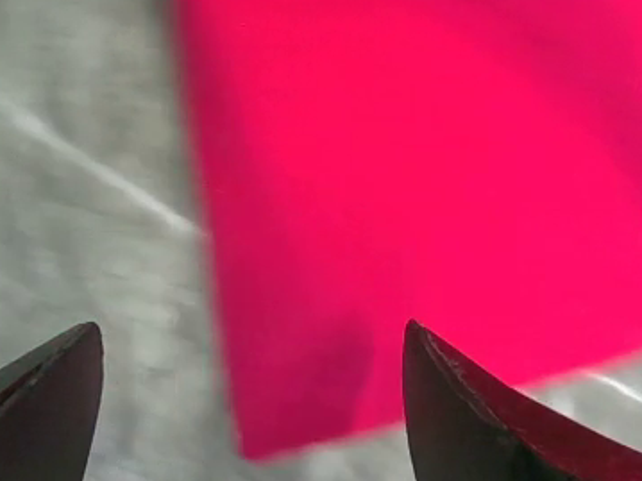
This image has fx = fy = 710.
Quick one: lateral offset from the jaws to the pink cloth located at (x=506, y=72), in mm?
Looks like 64 mm right.
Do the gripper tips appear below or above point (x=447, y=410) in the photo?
In the photo, the gripper tips are above point (x=447, y=410).
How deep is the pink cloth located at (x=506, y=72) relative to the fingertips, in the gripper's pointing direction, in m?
That'd be 0.068 m.
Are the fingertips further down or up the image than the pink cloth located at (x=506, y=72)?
In the image, the fingertips appear further down.
